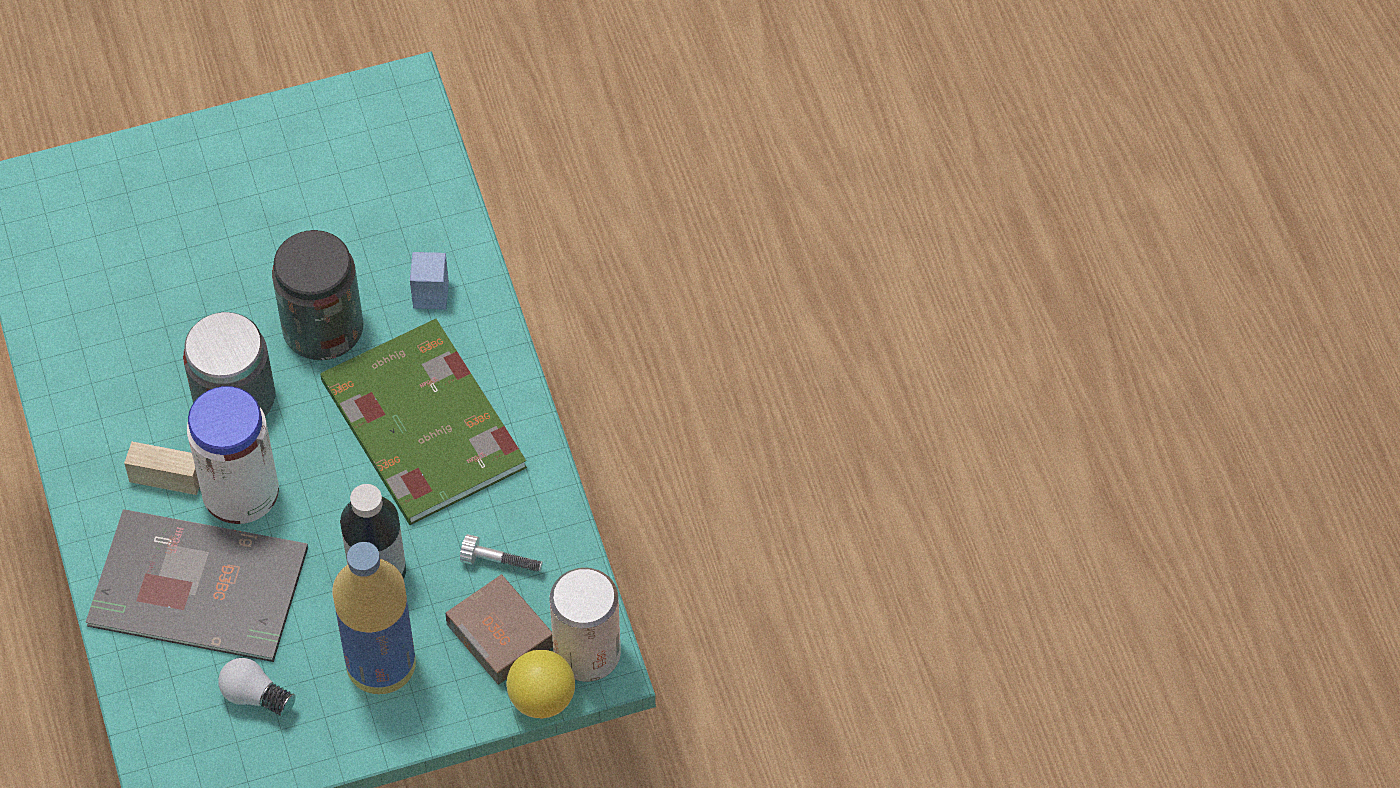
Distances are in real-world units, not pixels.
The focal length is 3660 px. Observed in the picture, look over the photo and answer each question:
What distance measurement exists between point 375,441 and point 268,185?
35.1 centimetres

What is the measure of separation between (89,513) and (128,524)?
47mm

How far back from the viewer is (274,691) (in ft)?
11.669

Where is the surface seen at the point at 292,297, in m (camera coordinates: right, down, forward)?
(-0.412, -0.097, 3.697)

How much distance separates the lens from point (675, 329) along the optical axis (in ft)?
15.017

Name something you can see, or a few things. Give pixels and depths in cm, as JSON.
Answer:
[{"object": "block", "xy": [161, 468], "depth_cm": 367.9}, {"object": "bulb", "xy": [253, 687], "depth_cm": 355.3}]

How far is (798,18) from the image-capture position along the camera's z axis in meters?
4.827

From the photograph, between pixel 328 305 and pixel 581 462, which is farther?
pixel 581 462

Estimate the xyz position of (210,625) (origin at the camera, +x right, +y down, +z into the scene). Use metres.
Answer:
(-0.484, 0.229, 3.620)

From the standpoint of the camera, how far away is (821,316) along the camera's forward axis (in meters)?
4.587

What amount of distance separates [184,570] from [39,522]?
2.737 ft

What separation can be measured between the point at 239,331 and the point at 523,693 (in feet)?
1.584

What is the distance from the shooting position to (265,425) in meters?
3.596

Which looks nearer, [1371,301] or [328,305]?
[328,305]

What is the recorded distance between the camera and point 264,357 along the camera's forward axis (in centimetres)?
368.9

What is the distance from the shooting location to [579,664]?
3.562 metres

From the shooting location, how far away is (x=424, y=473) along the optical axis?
12.148ft
